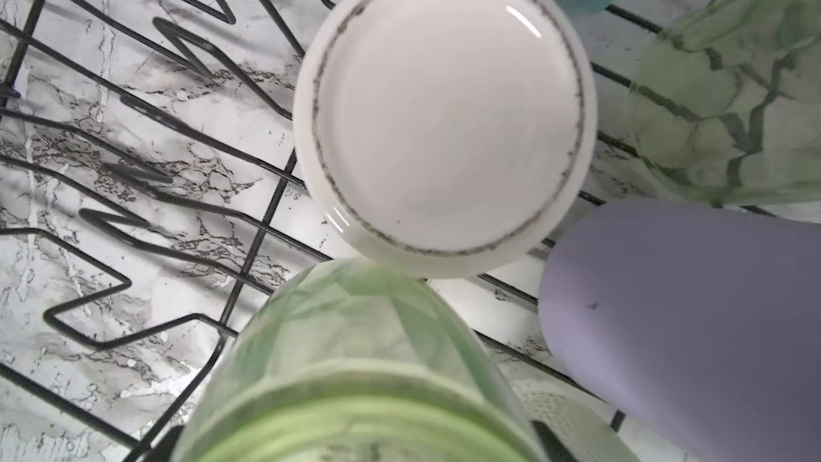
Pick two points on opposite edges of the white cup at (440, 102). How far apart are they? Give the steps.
True size ≈ 8.0 cm
Endpoints: (307, 52), (590, 160)
Apparent size = √((590 − 307)² + (160 − 52)²) = 303 px
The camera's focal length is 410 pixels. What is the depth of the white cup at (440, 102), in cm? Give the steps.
Distance = focal length × true size ÷ apparent size = 410 × 8.0 ÷ 303 = 10.8 cm
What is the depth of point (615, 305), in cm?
14.0
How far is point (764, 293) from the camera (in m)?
0.10
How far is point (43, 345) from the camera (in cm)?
22.9
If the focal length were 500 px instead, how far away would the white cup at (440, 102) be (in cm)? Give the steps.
Distance = focal length × true size ÷ apparent size = 500 × 8.0 ÷ 303 = 13.2 cm
